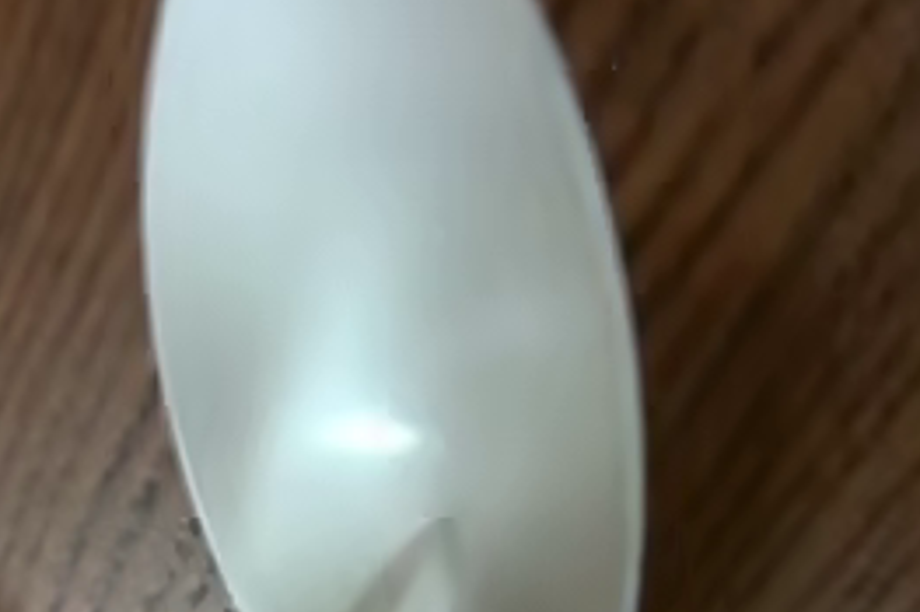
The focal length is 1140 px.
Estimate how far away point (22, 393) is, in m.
0.092
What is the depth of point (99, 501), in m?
0.093
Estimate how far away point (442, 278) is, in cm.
7.5
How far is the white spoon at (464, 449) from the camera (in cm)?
8.5
